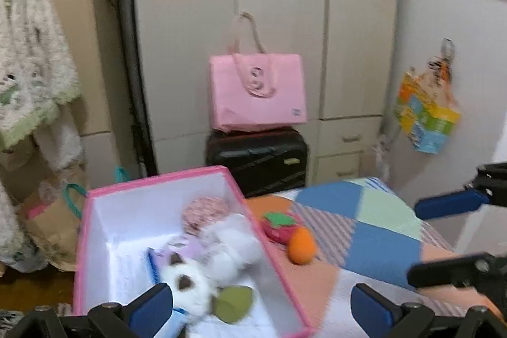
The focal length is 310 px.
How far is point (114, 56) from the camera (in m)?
1.07
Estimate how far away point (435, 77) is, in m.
0.88
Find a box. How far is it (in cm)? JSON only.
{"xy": [131, 218], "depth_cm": 44.6}
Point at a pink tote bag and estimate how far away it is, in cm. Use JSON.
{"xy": [258, 91], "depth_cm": 100.2}
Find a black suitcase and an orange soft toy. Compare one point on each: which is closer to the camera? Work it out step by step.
Black suitcase: pixel (267, 161), depth ≈ 104.9 cm
Orange soft toy: pixel (302, 249), depth ≈ 43.2 cm
Comparison: 43.2 < 104.9
Closer: orange soft toy
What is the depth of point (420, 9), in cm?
93.1
